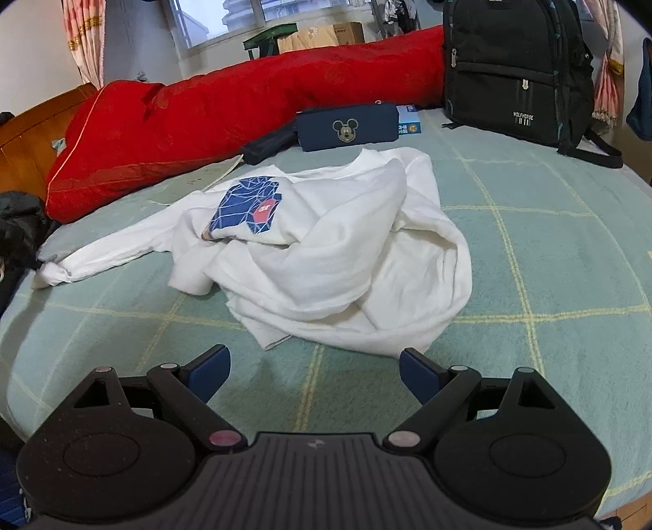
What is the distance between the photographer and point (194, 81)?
0.759 metres

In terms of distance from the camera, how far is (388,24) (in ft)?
4.450

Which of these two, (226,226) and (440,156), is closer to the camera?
(226,226)

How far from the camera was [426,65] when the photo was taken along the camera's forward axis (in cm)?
57.4

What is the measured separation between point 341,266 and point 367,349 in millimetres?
56

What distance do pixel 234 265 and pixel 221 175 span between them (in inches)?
17.03

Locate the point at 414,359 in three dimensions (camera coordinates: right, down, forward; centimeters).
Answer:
(3.8, 3.1, 11.2)

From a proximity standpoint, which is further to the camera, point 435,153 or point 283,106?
point 283,106

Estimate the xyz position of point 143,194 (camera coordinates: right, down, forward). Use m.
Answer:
(-0.442, -0.220, 0.663)

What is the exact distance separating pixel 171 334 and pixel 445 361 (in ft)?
0.766

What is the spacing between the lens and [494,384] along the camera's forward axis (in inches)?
3.17

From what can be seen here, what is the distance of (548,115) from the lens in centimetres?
38.8

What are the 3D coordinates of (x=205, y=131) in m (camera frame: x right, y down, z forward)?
(-0.280, -0.373, 0.660)

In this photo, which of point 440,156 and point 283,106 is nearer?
point 440,156

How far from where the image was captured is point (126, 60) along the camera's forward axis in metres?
1.389

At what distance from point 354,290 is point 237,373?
4.19 inches

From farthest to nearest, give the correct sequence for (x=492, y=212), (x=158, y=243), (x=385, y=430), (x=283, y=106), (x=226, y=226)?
1. (x=283, y=106)
2. (x=158, y=243)
3. (x=492, y=212)
4. (x=226, y=226)
5. (x=385, y=430)

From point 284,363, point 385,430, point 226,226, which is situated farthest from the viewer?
point 226,226

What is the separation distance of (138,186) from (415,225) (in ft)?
2.454

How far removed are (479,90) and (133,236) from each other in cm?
71.2

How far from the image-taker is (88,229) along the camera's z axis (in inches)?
23.47

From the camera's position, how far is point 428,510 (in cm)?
3.7

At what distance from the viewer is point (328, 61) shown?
627mm
